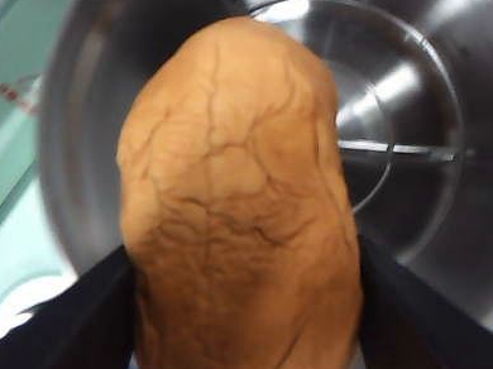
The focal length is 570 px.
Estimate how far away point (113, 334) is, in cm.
10.0
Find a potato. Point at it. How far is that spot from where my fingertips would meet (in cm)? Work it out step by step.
Where the fingertips would meet: at (248, 257), depth ≈ 12.3 cm
Potato: at (238, 224), depth ≈ 10.7 cm
Forward = object depth - fingertip depth = 10.7 - 12.3 = -1.6 cm
Right of the fingertips ≈ -0.2 cm
Down from the fingertips ≈ -1.0 cm
Total distance = sqrt(forward^2 + right^2 + down^2) = sqrt((-1.6)^2 + (-0.2)^2 + (-1.0)^2) = 1.9 cm
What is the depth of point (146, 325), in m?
0.107
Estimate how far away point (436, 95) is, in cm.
20.9
